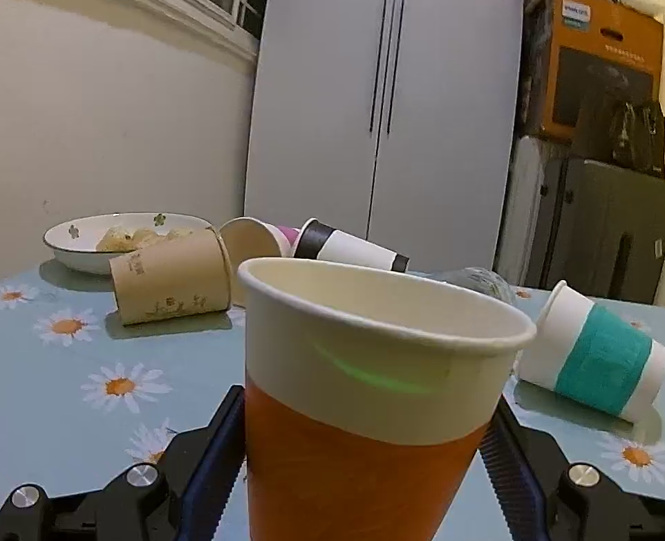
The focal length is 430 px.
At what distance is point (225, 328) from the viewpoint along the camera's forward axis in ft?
1.024

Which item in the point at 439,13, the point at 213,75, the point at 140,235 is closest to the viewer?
the point at 140,235

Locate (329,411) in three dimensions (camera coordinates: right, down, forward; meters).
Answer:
(-0.001, 0.025, 0.073)

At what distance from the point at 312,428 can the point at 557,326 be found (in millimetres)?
204

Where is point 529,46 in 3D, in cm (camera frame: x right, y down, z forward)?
(72.5, -85.4, 131.4)

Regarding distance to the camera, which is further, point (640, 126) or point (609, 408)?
point (640, 126)

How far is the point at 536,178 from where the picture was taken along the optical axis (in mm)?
1281

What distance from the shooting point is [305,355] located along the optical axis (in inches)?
2.86

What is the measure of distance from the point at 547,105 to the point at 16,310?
1391 mm

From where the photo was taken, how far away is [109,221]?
1.689 feet

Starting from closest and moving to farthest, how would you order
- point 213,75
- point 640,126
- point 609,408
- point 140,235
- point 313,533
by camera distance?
point 313,533 → point 609,408 → point 140,235 → point 640,126 → point 213,75

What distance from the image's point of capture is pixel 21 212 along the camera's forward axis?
24.30 inches

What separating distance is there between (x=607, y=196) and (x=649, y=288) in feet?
1.047

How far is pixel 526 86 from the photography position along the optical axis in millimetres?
1376

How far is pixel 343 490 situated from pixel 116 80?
1.010 meters

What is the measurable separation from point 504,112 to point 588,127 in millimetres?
448

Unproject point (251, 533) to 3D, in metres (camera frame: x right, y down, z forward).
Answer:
(-0.024, 0.073, 0.102)

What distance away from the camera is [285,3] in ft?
4.724

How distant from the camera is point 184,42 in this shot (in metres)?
1.043

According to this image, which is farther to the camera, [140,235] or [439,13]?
[439,13]

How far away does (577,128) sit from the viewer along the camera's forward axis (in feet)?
3.502

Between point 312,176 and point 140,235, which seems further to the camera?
point 312,176

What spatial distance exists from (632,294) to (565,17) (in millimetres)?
897
